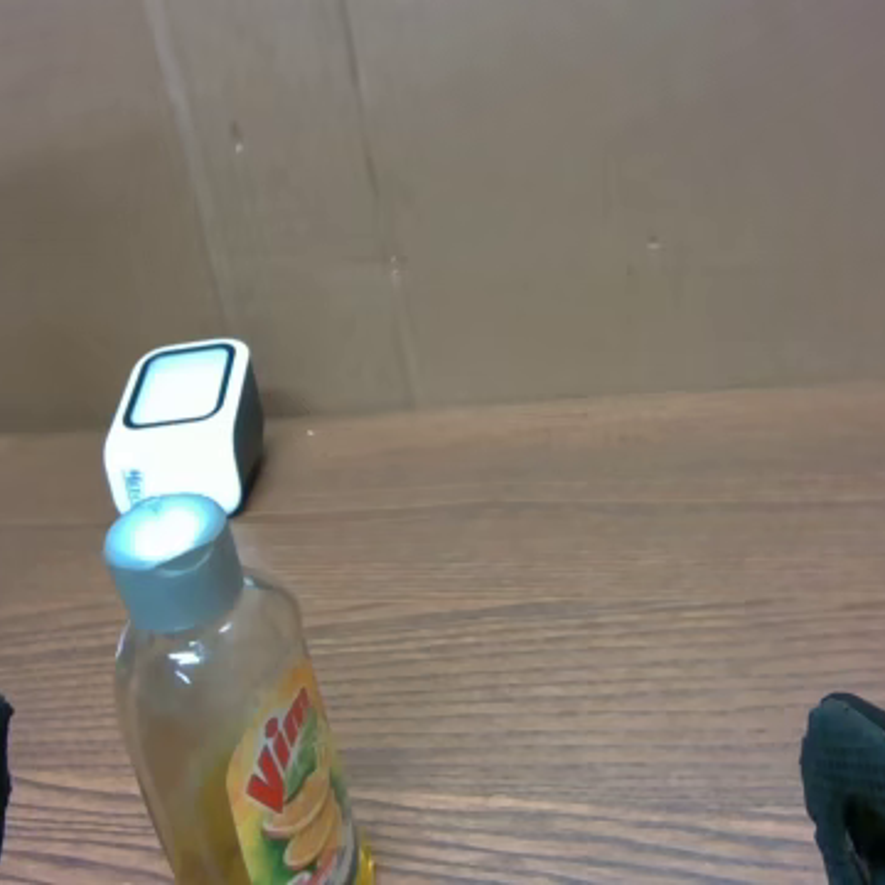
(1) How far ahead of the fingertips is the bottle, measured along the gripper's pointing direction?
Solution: approx. 8.8 cm
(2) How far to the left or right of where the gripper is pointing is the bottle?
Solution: left 5.4 cm
